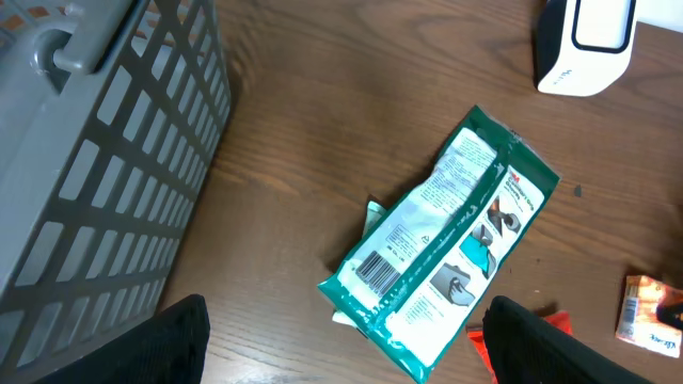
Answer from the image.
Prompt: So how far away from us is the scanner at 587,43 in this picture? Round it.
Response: approximately 39 cm

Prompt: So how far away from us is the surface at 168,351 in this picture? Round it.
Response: approximately 8 cm

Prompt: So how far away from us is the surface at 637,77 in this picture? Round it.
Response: approximately 47 cm

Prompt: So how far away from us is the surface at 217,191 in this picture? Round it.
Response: approximately 38 cm

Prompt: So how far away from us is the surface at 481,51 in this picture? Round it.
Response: approximately 46 cm

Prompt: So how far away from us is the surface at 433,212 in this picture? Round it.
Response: approximately 37 cm

